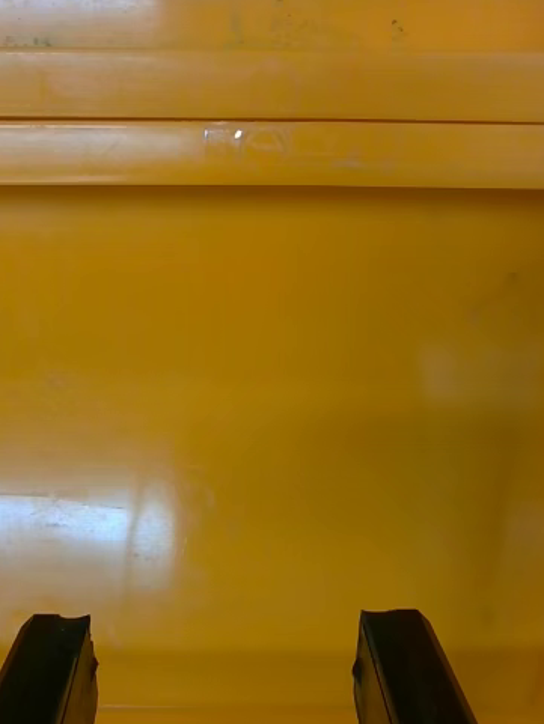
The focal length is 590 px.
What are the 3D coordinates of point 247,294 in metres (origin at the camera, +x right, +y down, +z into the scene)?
(-0.009, -0.025, 0.222)

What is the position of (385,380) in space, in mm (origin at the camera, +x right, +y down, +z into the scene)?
(45, 7, 240)

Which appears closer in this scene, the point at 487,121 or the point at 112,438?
the point at 487,121

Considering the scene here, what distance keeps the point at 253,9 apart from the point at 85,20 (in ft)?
0.179

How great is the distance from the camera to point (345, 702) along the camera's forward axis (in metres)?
0.310

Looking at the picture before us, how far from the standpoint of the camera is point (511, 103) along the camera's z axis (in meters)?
0.142

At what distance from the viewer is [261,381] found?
0.237 metres

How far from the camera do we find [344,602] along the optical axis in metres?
0.284

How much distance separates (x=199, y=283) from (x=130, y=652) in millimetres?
192

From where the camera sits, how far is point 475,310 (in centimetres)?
23.0

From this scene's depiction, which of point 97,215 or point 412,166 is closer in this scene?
point 412,166

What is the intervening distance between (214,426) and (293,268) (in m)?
0.073

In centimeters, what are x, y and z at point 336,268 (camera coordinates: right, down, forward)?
(2.4, -3.5, 22.1)

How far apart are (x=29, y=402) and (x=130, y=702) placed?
0.580 ft

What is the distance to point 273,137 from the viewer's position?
141 millimetres

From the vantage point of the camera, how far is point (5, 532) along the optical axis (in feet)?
0.848

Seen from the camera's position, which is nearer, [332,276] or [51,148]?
[51,148]

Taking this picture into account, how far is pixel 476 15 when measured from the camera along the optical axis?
0.630 feet

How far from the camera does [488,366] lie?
24.0cm

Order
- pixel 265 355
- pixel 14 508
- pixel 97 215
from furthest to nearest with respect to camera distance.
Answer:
pixel 14 508 > pixel 265 355 > pixel 97 215

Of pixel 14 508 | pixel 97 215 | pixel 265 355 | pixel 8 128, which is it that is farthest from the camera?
pixel 14 508

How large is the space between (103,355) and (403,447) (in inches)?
5.08

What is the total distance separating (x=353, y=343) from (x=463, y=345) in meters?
0.043
